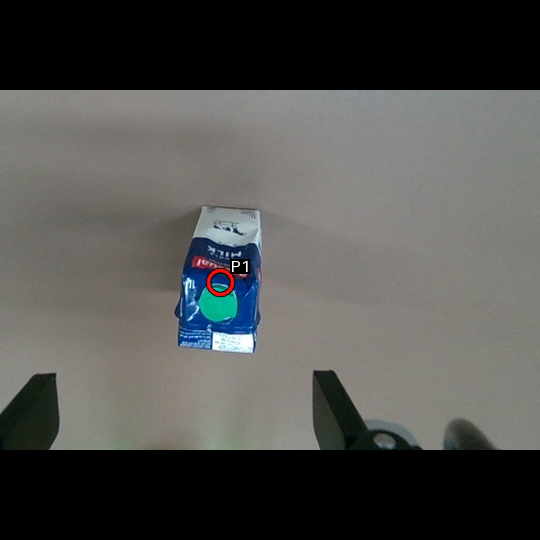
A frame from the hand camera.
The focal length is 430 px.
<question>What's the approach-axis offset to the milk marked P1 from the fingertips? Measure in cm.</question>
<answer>22.3</answer>
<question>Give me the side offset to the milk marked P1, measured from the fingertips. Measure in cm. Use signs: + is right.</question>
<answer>1.9</answer>
